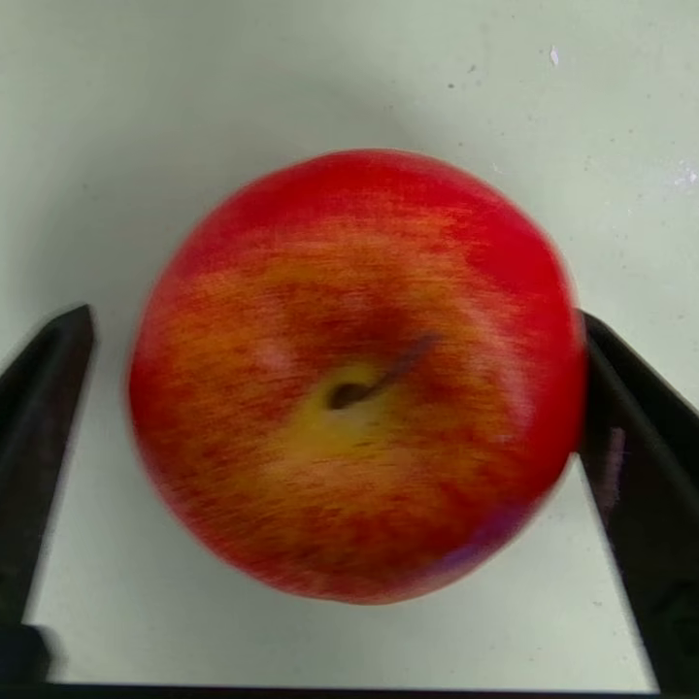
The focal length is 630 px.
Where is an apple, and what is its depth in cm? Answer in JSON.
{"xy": [360, 360], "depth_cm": 9.2}
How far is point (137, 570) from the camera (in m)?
0.169
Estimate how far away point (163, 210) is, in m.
0.157
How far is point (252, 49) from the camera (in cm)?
15.3
